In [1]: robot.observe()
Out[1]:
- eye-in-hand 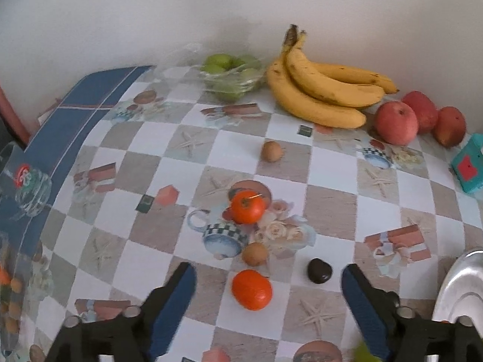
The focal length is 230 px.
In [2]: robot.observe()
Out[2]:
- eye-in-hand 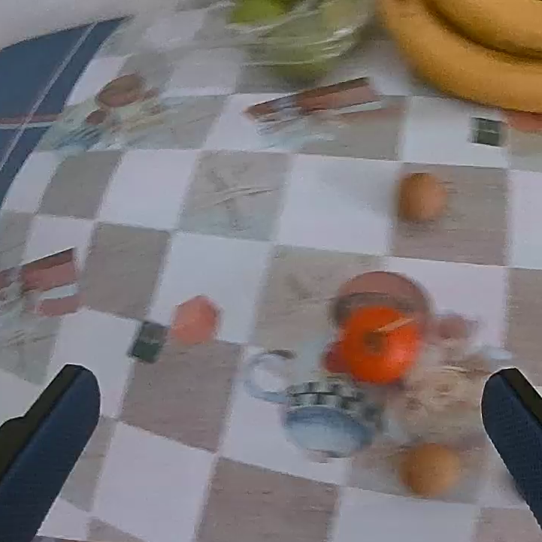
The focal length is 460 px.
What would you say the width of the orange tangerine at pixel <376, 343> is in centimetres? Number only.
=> 3.8
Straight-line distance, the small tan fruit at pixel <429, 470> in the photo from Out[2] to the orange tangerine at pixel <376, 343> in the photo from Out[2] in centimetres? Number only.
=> 6.3
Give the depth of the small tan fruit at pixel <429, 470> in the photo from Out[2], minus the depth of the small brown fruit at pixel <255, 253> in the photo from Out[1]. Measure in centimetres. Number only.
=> -4.8
